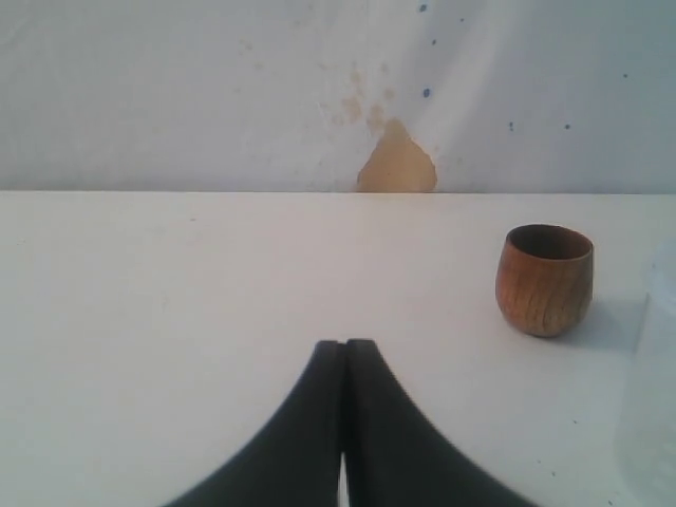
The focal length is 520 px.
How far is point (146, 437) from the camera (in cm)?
30.8
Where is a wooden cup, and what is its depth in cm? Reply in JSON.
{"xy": [545, 279], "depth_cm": 34.8}
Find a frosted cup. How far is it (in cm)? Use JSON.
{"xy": [649, 401], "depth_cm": 24.5}
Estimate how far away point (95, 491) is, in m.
0.276
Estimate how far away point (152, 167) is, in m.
0.689
